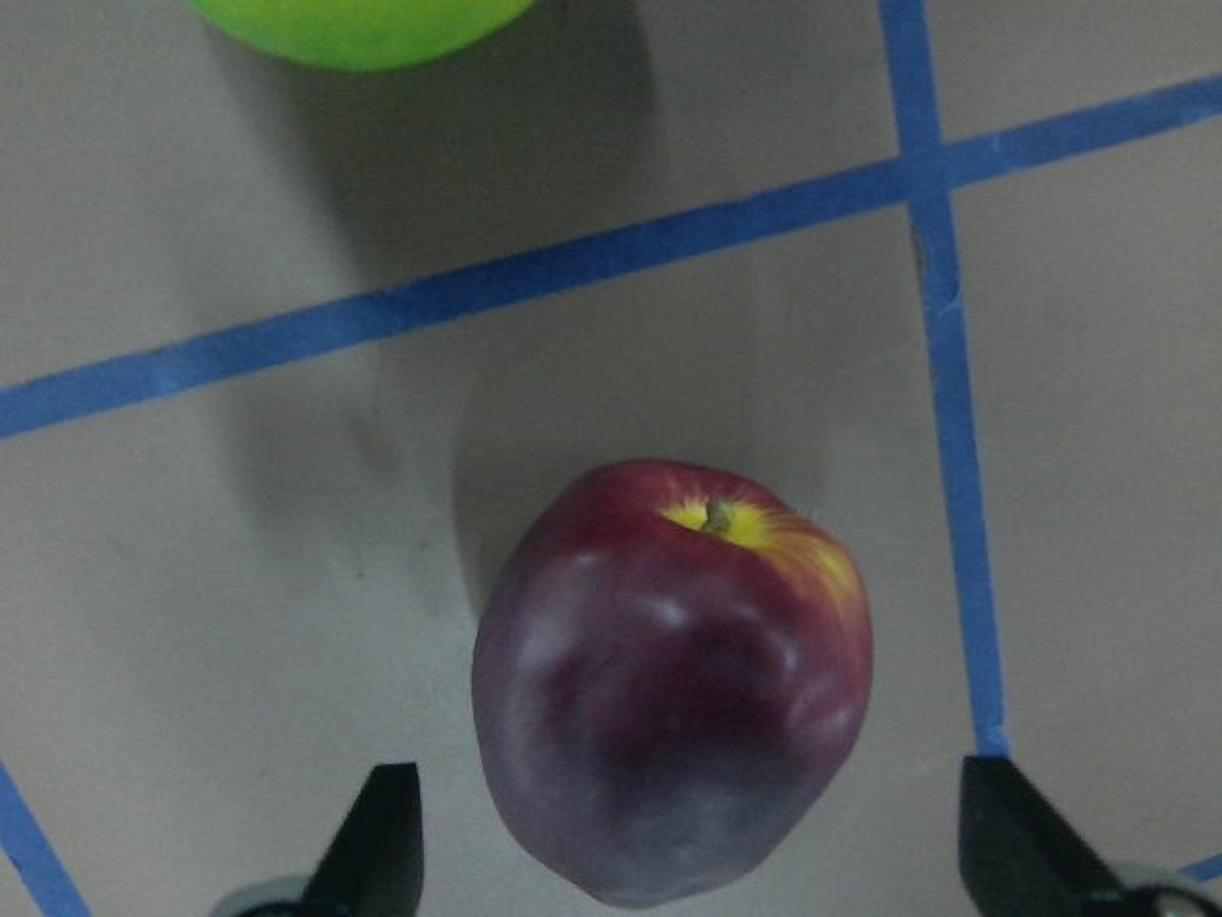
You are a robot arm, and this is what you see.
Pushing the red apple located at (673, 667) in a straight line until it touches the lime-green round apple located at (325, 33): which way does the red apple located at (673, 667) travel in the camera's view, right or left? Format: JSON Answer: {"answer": "left"}
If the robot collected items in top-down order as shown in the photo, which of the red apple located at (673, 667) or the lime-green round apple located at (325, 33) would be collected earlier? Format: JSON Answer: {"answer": "the lime-green round apple"}
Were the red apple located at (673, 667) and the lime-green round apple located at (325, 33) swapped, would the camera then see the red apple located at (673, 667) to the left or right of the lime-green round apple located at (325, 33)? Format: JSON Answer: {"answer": "left"}
